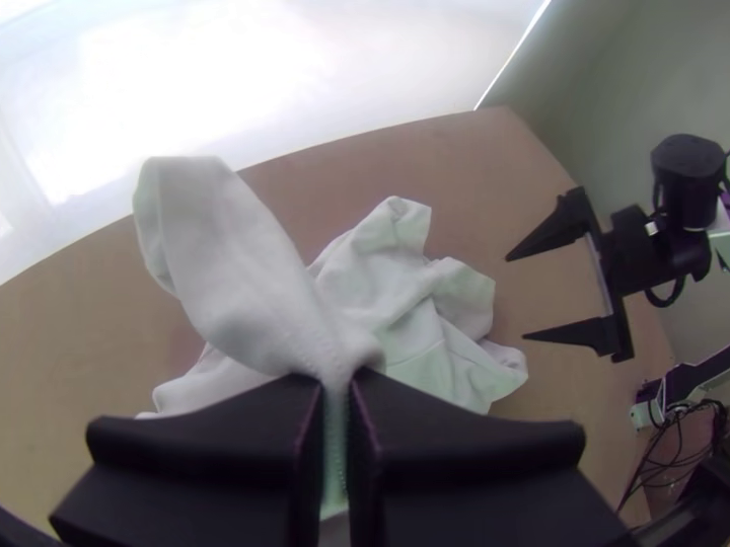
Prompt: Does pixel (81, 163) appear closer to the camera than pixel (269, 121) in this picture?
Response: Yes.

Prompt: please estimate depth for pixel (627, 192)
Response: That's 1.215 meters.

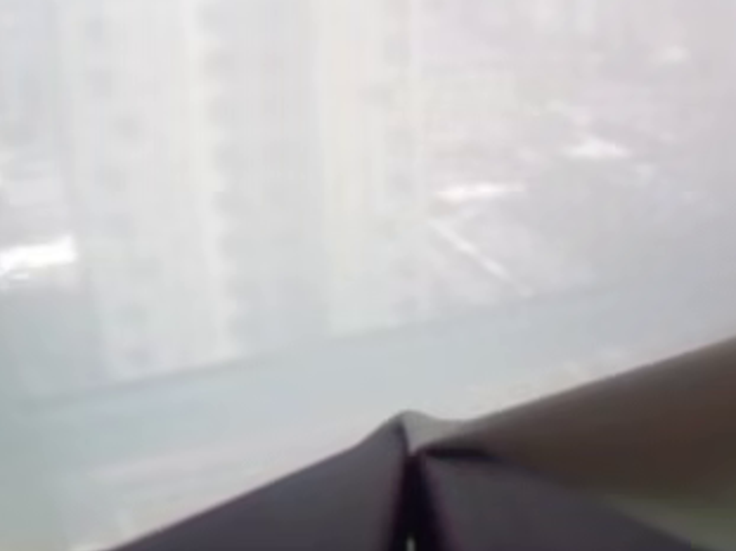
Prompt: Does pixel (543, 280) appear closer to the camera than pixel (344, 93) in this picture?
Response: No.

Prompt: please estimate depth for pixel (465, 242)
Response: That's 0.786 meters.

